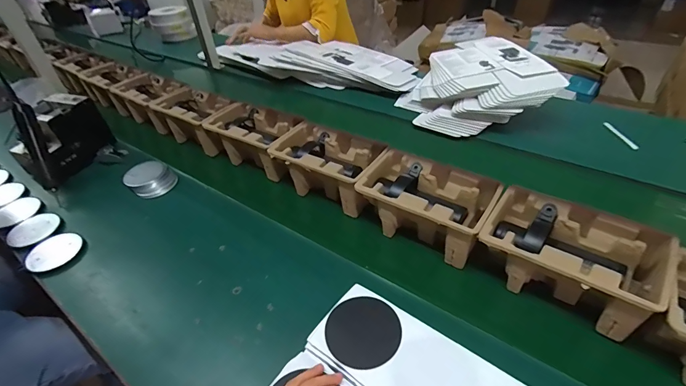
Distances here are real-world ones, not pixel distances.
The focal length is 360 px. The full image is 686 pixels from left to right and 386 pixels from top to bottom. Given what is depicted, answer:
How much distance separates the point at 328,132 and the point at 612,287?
1.882 feet

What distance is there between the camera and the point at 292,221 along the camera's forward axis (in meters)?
0.874

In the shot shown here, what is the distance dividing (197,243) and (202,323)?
0.586ft

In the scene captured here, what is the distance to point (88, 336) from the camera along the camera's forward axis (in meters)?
0.556

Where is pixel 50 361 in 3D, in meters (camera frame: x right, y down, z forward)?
(-0.600, 0.344, 0.733)

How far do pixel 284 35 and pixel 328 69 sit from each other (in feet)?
2.297

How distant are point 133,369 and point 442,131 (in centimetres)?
83.8

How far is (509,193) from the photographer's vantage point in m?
0.594

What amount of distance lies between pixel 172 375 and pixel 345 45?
124.8cm

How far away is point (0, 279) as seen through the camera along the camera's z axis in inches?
36.91

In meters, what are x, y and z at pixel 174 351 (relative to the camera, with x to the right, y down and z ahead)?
(-0.254, 0.239, 0.539)

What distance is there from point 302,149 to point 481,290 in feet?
1.462

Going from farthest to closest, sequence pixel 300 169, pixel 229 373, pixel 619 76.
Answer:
1. pixel 619 76
2. pixel 300 169
3. pixel 229 373

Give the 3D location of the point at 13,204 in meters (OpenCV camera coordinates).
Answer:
(-0.751, 0.025, 0.811)

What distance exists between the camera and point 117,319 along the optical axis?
0.576m

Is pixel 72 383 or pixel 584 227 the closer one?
pixel 584 227

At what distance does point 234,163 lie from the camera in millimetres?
915

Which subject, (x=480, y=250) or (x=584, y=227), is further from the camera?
(x=480, y=250)

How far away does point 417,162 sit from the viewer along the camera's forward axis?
68.5cm

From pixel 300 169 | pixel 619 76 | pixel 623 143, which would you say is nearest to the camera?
pixel 300 169

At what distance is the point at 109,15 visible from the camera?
83.92 inches

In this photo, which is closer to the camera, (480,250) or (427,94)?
(480,250)

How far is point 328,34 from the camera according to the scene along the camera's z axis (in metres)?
1.462
